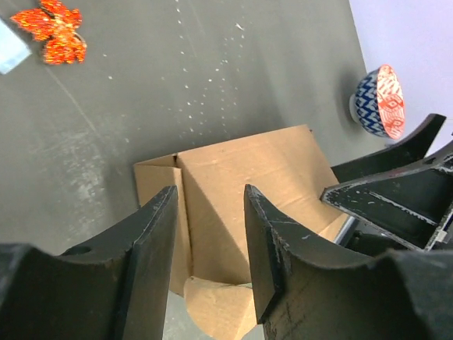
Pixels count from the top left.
The box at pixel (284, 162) or the red glitter star — which is the hand nearer to? Answer in a sentence.
Of the two candidates, the box and the red glitter star, the one nearest the TCP is the box.
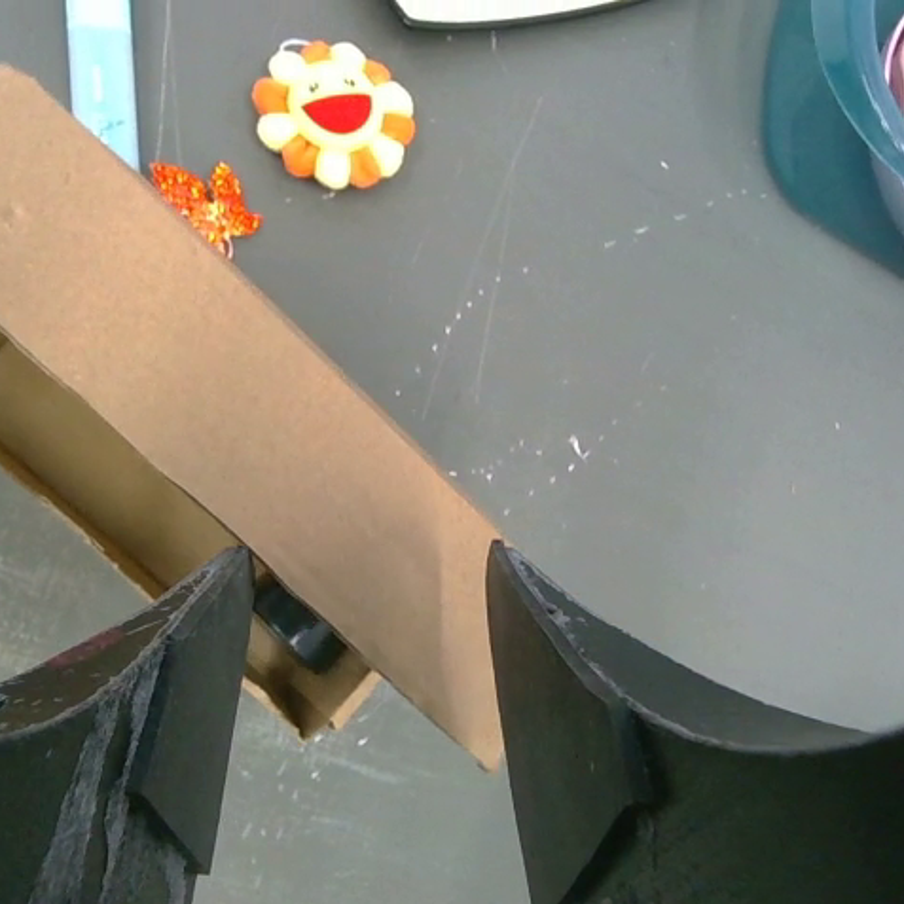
The paper box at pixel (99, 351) or the light blue stick — which is the hand nearer to? Answer in a sentence.
Of the two candidates, the paper box and the light blue stick, the one nearest the TCP is the paper box.
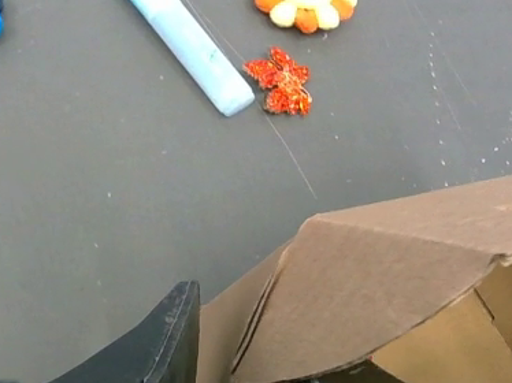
The box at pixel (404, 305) or the red glitter star — which is the hand nearer to? Answer in a sentence.
Of the two candidates, the box and the red glitter star, the one nearest the TCP is the box.
